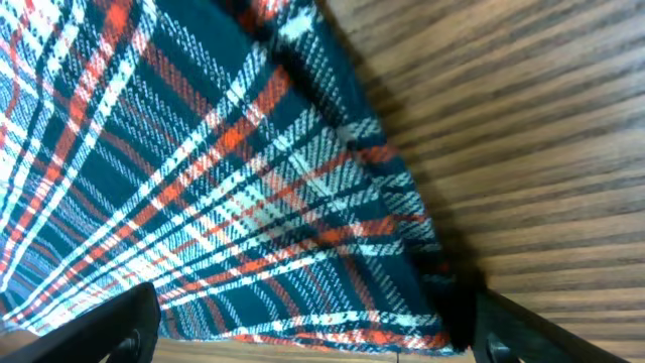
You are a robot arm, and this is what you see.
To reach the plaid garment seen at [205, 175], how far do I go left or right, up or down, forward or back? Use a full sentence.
Seen from the gripper's frame, the fingertips reach the plaid garment seen at [205, 175] by moving 3.3 cm to the left, 3.2 cm up and 1.6 cm forward.

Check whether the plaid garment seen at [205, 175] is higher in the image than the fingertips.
Yes.

